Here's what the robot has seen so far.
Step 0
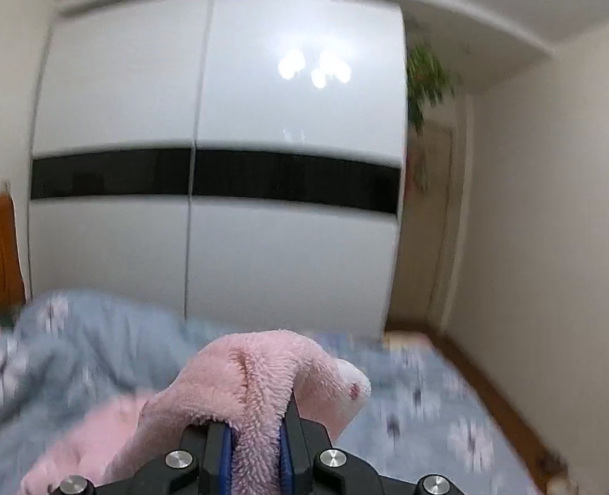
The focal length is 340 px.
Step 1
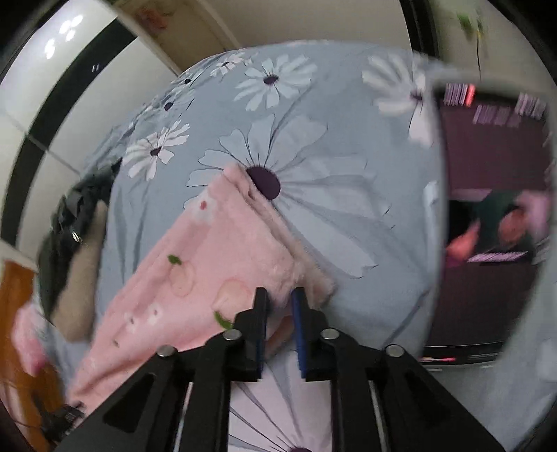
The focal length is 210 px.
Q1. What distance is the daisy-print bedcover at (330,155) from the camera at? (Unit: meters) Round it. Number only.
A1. 0.2

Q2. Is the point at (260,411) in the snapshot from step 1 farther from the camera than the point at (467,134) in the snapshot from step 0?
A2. no

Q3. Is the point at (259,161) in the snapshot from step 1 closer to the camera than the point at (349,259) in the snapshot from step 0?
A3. yes

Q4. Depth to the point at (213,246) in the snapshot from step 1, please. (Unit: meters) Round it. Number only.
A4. 0.2

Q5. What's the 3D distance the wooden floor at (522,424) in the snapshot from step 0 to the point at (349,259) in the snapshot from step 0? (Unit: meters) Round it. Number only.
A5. 1.6

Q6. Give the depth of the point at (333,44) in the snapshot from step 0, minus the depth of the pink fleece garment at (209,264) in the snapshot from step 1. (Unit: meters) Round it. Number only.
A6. 1.4

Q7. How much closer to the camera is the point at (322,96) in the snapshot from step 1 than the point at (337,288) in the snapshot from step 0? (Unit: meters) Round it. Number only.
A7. 1.5

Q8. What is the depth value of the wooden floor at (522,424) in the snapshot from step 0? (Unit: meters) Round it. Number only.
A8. 1.6

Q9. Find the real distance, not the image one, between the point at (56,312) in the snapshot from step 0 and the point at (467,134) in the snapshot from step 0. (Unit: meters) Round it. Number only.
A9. 3.4

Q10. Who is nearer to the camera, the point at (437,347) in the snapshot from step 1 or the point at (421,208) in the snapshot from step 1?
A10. point at (437,347) in the snapshot from step 1

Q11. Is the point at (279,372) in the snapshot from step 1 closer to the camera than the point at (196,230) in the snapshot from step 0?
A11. yes

